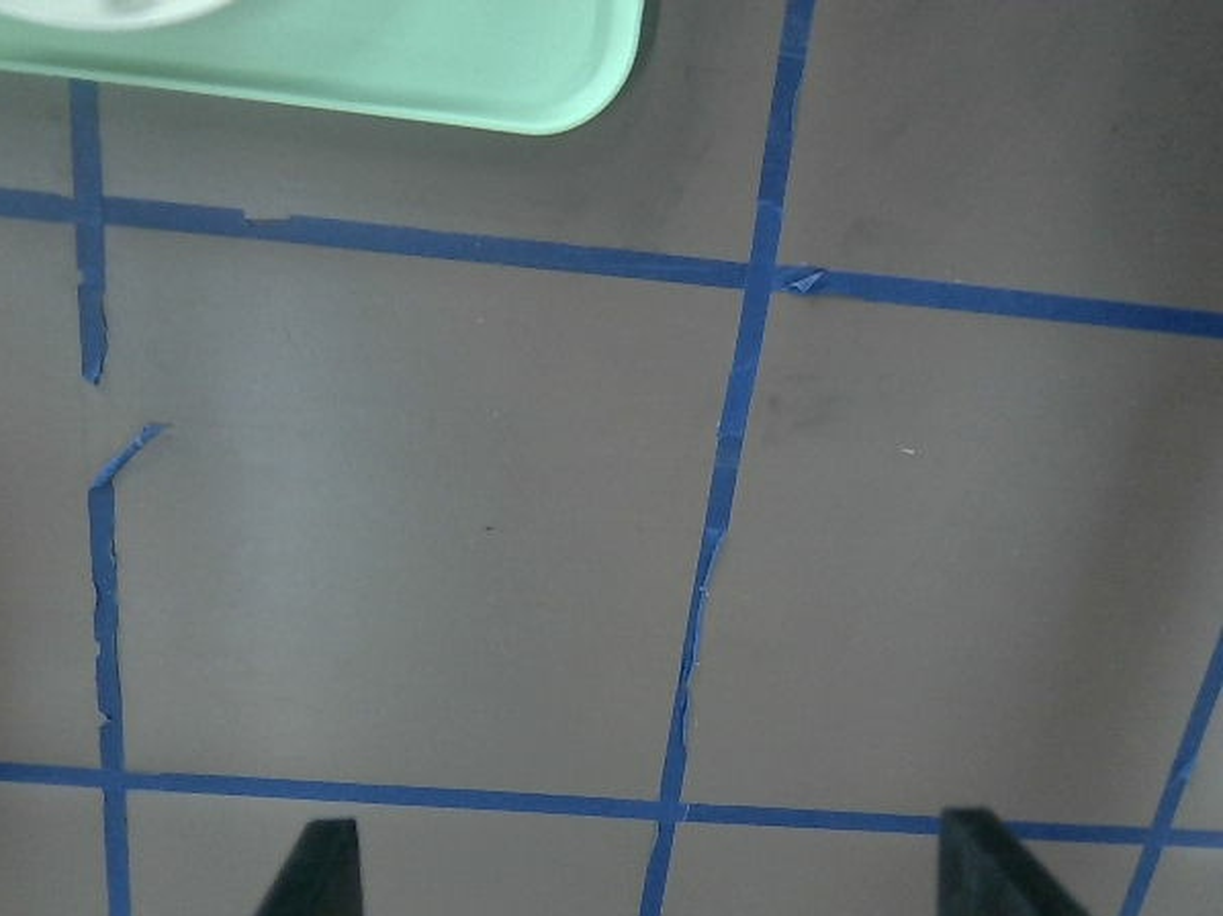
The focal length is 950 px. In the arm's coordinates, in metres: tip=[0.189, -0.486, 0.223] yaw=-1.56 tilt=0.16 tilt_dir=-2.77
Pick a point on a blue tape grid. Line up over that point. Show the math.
Blue tape grid: pixel (88, 209)
Going straight down, the gripper lands at: (573, 496)
Error right in the picture: about -0.170 m
Error up in the picture: about 0.114 m
Picture right, in the arm's axes = (cos(yaw), sin(yaw)) = (cos(-1.56), sin(-1.56)) = (0.011, -1.000)
Picture up, in the arm's axes = (-sin(yaw), cos(yaw)) = (1.000, 0.011)
Move = error right * picture right + error up * picture up = -0.170 * (0.011, -1.000) + 0.114 * (1.000, 0.011) = (0.112, 0.171) m
Goal = tip + move = (0.189, -0.486) + (0.112, 0.171) = (0.301, -0.315) m
Distance to move = sqrt(0.112^2 + 0.171^2) = 0.204 m
Lined up to begin with (within 0.02 m)? 0.204 >= 0.02, so no
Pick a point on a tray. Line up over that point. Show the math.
Tray: pixel (516, 66)
Going straight down, the gripper lands at: (573, 496)
Error right in the picture: about -0.016 m
Error up in the picture: about 0.158 m
Picture right, in the arm's axes = (cos(yaw), sin(yaw)) = (cos(-1.56), sin(-1.56)) = (0.011, -1.000)
Picture up, in the arm's axes = (-sin(yaw), cos(yaw)) = (1.000, 0.011)
Move = error right * picture right + error up * picture up = -0.016 * (0.011, -1.000) + 0.158 * (1.000, 0.011) = (0.158, 0.018) m
Goal = tip + move = (0.189, -0.486) + (0.158, 0.018) = (0.347, -0.468) m
Distance to move = sqrt(0.158^2 + 0.018^2) = 0.159 m
Lined up to begin with (within 0.02 m)? 0.159 >= 0.02, so no
